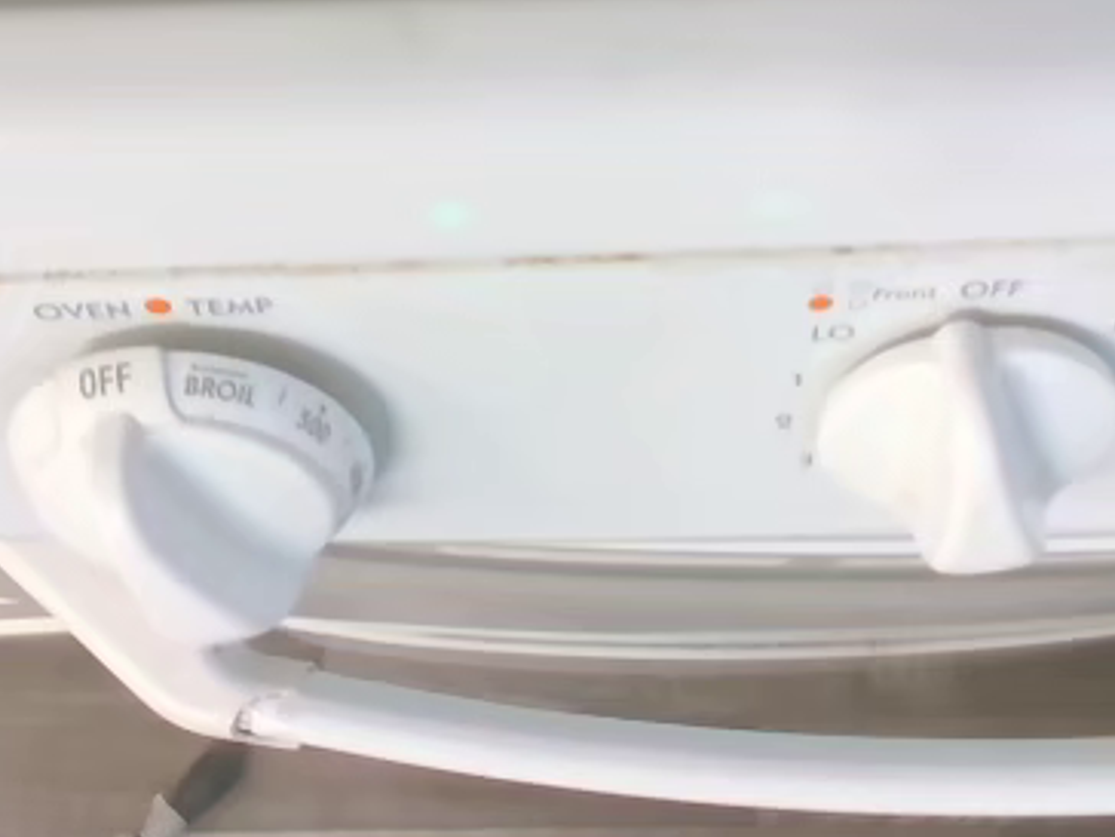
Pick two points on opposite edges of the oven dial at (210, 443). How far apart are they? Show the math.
Actual span ≈ 4.4 cm
Opposite edges: (102, 566), (277, 369)
Span in the image = sqrt((277 - 102)^2 + (566 - 369)^2) = 264 px
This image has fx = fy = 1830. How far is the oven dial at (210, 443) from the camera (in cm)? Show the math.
Distance = focal length * actual span / span in the image = 1830 * 4.4 / 264 = 30.5 cm
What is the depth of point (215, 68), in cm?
25.6
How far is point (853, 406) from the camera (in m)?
0.30
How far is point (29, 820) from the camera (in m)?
1.17
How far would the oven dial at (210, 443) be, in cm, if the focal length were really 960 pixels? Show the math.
Distance = focal length * actual span / span in the image = 960 * 4.4 / 264 = 16.0 cm
